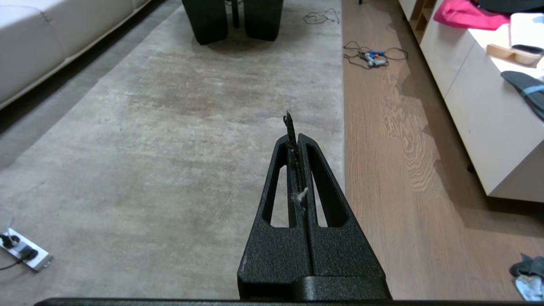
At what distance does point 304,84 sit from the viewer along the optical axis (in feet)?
5.192

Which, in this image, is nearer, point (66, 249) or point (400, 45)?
point (66, 249)

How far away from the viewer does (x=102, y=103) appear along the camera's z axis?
144.6cm

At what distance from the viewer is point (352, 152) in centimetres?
123.1

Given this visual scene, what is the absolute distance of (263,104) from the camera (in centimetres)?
145.4

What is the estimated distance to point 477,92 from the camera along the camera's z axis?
1.046 metres

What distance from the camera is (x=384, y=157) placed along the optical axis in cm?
121.1

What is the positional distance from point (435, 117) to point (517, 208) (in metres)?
0.549

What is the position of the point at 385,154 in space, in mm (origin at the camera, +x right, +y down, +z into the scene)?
(494, -7, 1224)

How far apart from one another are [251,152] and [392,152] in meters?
0.623

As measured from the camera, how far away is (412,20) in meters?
1.861

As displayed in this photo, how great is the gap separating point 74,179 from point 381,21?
233.9cm

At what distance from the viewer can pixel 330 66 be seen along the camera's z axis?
5.639 feet

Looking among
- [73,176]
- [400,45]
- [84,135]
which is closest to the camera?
[73,176]

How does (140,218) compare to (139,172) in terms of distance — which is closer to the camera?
(140,218)

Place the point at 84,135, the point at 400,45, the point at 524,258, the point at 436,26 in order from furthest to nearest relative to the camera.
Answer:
the point at 400,45 → the point at 436,26 → the point at 84,135 → the point at 524,258

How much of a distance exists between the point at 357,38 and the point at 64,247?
2.071 meters

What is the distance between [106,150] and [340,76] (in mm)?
1292

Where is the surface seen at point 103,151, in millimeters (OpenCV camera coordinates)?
(-746, -20, 1215)

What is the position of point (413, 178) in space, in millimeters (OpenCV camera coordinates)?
(573, 91, 1134)

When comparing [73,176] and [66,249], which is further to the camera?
[73,176]

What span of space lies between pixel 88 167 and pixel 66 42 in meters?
0.803

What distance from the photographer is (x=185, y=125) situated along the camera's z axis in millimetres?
1338
